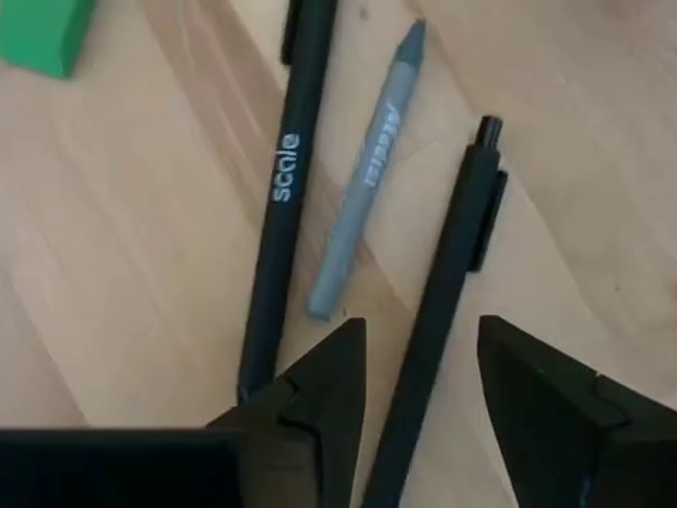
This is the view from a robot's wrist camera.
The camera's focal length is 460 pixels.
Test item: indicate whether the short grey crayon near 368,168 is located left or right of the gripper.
Pretty sure it's left.
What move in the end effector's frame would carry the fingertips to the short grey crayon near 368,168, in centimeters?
In the gripper frame, the offset from the fingertips to the short grey crayon near 368,168 is 1.3 centimeters left, 3.5 centimeters up and 2.7 centimeters forward.
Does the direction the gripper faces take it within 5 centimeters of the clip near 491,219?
Yes
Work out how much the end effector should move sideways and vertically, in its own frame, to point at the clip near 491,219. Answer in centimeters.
In gripper coordinates, pointing the fingers straight at the clip near 491,219 calls for a shift of 2.1 centimeters right and 2.1 centimeters up.
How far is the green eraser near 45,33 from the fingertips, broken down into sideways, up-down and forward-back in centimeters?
You'd move 10.2 centimeters left, 7.0 centimeters up and 4.3 centimeters forward.
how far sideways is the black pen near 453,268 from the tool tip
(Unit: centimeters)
My estimate is 1.0 centimeters right.
